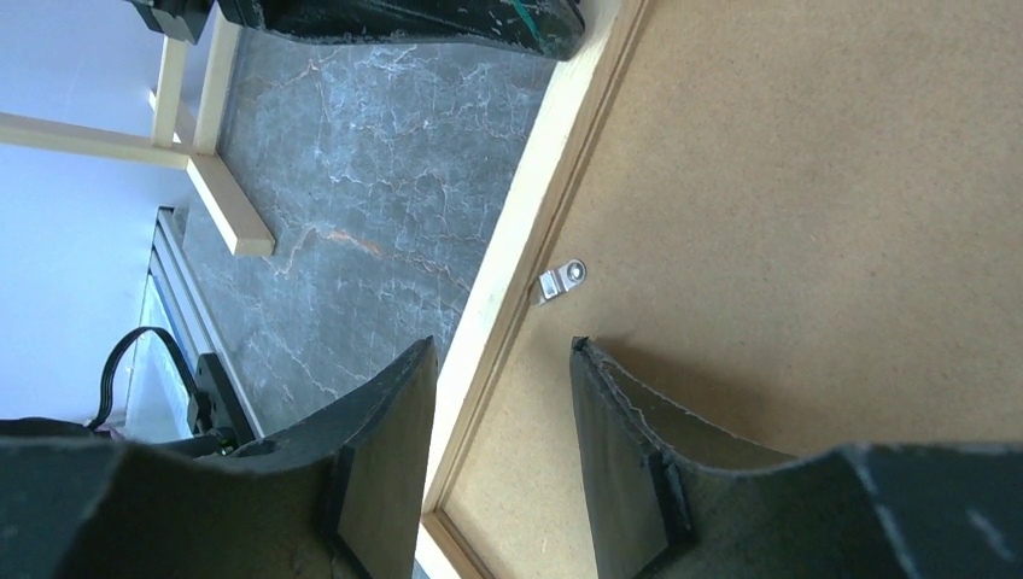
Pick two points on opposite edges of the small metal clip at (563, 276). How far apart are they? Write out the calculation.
Actual span: about 1.7 cm
Edge pixels: (538, 290), (584, 266)
Span in the image = sqrt((584 - 538)^2 + (290 - 266)^2) = 52 px
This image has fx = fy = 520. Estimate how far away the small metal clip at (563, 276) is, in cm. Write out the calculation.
Depth = focal length * actual span / span in the image = 520 * 1.7 / 52 = 17.0 cm
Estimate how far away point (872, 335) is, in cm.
10.5
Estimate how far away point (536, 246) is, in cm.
16.0
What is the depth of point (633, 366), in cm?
14.3
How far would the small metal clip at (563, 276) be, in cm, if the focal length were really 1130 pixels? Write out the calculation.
Depth = focal length * actual span / span in the image = 1130 * 1.7 / 52 = 36.9 cm
